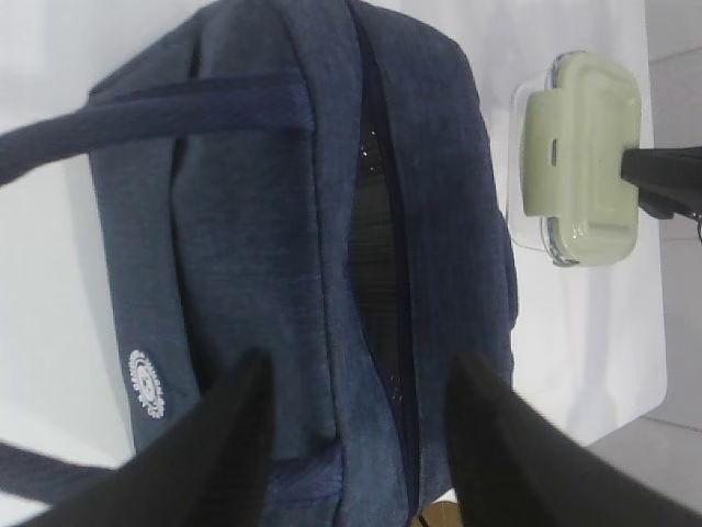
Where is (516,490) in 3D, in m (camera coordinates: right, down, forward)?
(0.023, 0.034, 0.076)

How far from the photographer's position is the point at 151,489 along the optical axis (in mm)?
69

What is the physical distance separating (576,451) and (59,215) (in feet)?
0.715

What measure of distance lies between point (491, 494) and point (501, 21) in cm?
36.7

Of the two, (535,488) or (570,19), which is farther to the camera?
(570,19)

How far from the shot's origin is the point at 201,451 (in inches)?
3.07

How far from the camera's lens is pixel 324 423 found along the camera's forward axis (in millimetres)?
124

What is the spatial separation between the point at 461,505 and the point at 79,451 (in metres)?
0.189

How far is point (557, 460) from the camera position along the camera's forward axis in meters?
0.076

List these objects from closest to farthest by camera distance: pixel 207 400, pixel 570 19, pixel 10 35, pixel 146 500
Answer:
pixel 146 500
pixel 207 400
pixel 10 35
pixel 570 19

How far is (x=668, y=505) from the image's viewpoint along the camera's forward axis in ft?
0.213

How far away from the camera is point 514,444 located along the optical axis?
0.264ft

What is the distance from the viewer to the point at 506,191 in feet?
1.327

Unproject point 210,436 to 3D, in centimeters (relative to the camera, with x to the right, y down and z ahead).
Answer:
(-2.1, 2.9, 8.2)

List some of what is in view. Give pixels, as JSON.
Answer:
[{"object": "strap handle", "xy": [165, 119]}]

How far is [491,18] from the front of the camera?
37.9 centimetres

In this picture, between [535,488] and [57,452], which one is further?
[57,452]

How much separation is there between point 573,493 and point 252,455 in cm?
5.6
